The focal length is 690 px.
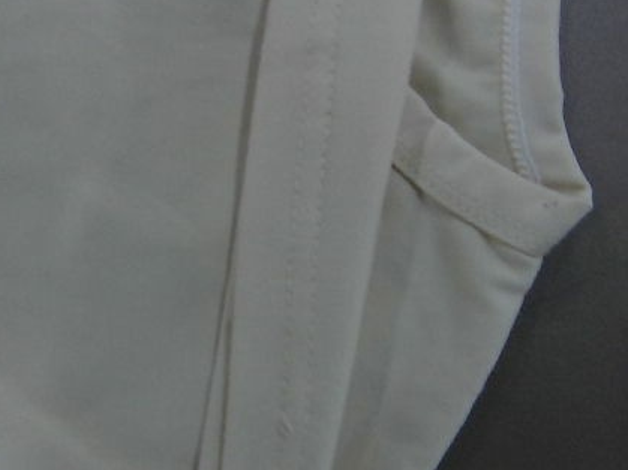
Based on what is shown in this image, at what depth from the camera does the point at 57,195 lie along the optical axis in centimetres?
16.8

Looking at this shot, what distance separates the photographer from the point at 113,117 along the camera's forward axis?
17.2 centimetres

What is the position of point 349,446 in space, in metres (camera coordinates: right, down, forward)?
(0.009, 0.053, 0.179)

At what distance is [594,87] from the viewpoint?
0.191 metres

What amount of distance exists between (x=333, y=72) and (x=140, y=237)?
0.066 m

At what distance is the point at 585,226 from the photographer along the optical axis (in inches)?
7.45

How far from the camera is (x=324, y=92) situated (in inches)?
7.08

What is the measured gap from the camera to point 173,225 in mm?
173

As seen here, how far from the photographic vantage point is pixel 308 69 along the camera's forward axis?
180mm

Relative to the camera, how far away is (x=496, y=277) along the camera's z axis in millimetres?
183

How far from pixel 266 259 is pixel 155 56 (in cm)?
6.0

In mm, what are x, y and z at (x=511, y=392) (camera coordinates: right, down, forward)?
(52, 42, 187)

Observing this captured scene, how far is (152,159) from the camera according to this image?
174mm

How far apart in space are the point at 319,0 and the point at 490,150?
0.200 ft

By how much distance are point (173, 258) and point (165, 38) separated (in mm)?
57

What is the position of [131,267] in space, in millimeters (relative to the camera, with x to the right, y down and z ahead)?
(-45, 8, 171)

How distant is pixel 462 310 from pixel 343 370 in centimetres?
3.5

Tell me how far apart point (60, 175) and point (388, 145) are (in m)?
0.084

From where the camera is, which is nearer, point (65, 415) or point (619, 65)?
point (65, 415)

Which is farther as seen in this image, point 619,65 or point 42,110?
point 619,65
